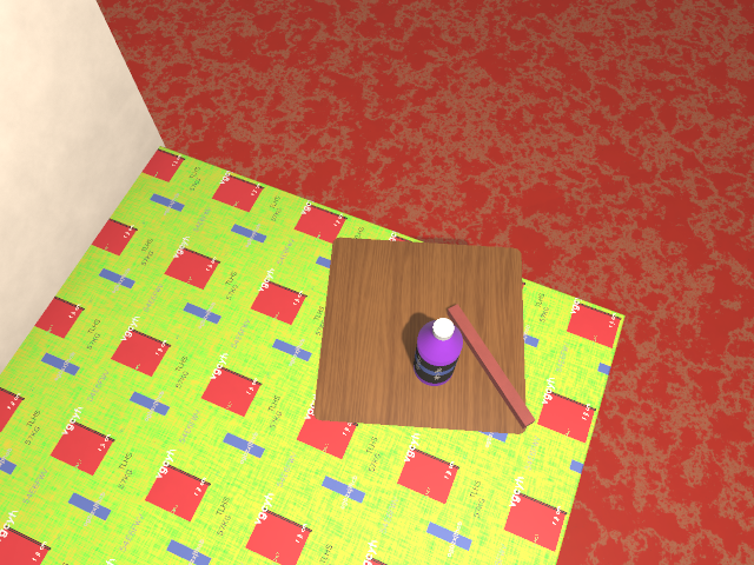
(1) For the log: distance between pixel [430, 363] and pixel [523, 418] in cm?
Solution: About 18.7 cm
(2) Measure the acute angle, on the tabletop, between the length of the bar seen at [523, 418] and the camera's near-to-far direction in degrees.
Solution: About 30°
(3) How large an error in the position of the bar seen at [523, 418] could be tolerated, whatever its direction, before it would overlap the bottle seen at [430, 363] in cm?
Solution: About 3.6 cm
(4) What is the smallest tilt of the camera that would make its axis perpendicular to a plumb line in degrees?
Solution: About 65°
